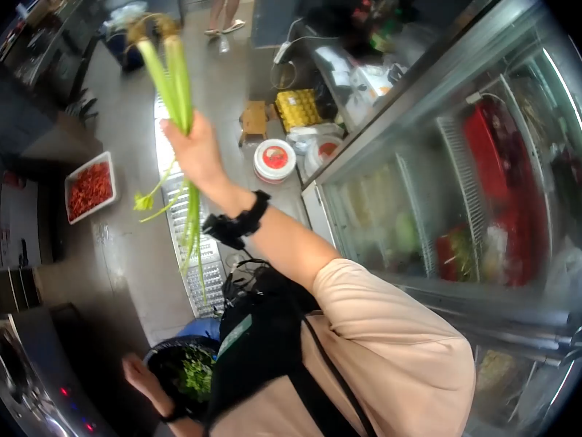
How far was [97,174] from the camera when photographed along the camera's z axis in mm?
1200

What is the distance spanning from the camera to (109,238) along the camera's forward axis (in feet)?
4.21

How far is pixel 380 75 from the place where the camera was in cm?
54.2

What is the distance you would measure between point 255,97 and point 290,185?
2.174 ft

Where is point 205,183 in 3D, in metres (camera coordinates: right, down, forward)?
(-0.104, -0.043, 0.257)

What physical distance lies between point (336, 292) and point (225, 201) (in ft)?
0.61

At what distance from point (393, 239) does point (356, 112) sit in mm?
540

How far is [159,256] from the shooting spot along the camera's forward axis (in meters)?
1.32

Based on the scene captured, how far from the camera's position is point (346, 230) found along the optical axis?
3.652 feet

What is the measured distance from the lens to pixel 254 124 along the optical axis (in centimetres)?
133.8

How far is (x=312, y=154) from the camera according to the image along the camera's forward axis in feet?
4.09

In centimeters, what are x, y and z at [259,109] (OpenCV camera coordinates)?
(-20.3, -72.1, 135.3)

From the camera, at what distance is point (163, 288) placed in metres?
1.31

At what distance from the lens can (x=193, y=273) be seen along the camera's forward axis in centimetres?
134.8

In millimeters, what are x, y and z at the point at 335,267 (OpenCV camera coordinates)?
(67, 73, 322)

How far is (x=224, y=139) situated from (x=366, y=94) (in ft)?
4.16

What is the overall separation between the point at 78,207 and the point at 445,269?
2.22m
